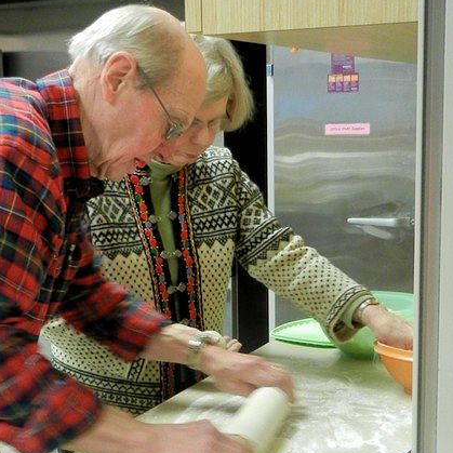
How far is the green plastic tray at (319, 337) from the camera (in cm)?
210.0
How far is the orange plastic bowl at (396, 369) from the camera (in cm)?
160.1
